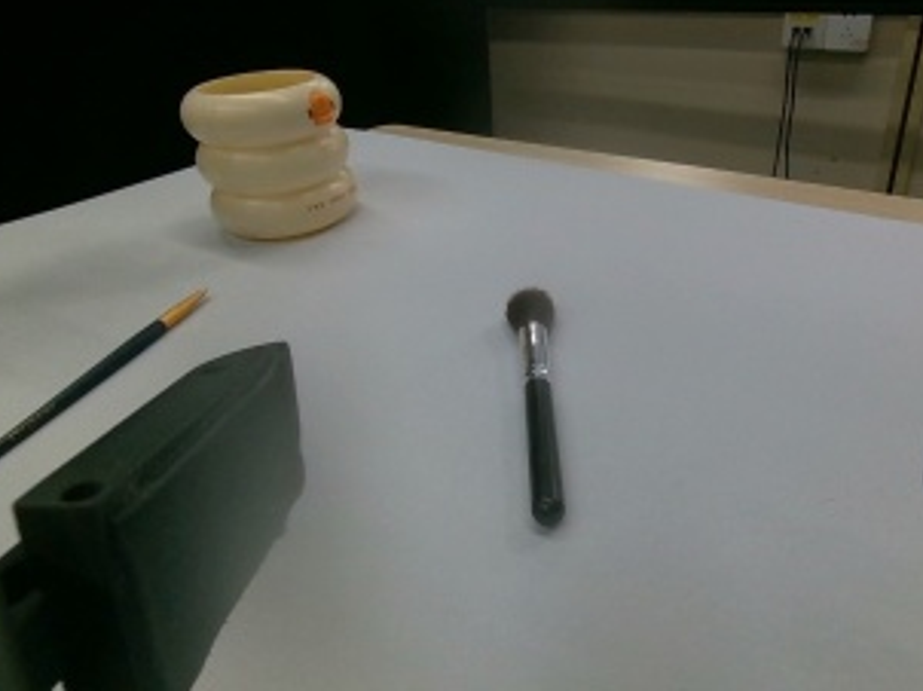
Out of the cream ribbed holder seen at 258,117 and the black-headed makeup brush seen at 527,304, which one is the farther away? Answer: the cream ribbed holder
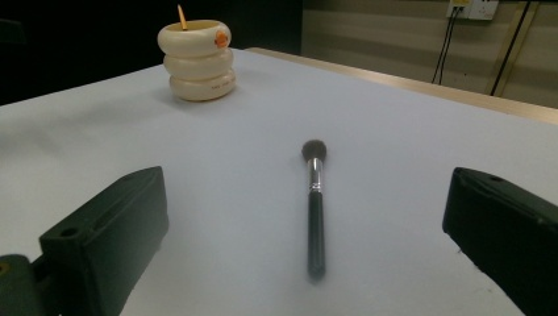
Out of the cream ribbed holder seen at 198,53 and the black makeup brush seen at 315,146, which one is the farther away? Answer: the cream ribbed holder
